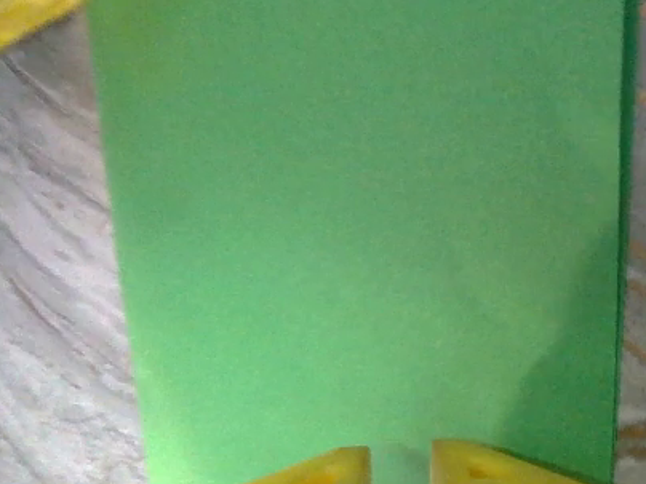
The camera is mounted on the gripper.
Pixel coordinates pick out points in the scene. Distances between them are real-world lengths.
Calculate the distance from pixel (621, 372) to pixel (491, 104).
0.038 metres.
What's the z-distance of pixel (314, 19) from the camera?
0.091 metres.
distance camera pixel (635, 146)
0.068 metres.
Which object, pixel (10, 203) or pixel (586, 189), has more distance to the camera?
Pixel (10, 203).
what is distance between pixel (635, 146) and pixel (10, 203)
0.142 metres.
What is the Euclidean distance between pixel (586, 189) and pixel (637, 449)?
0.035 metres.
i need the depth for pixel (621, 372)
0.076 metres.
